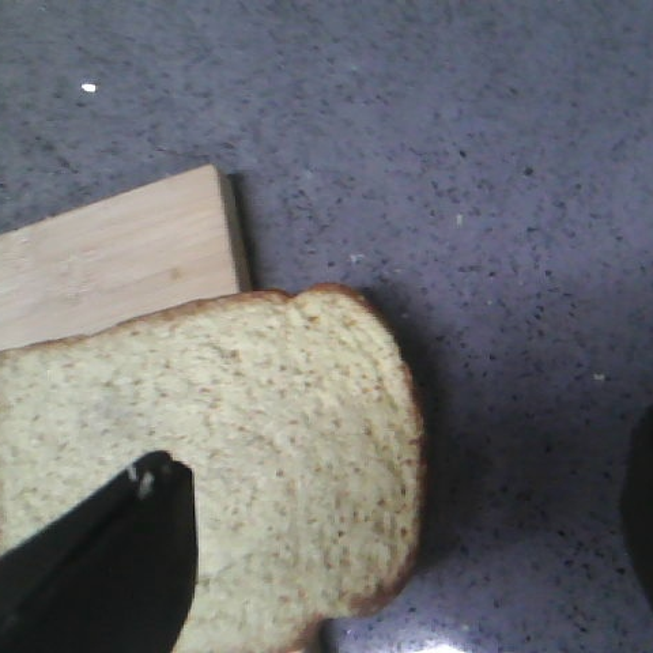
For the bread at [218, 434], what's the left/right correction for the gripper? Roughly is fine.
It's 6 cm left.

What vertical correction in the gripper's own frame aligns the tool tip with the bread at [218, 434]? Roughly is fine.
Move the gripper 4 cm down.

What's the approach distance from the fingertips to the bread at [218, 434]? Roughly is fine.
Roughly 9 cm.

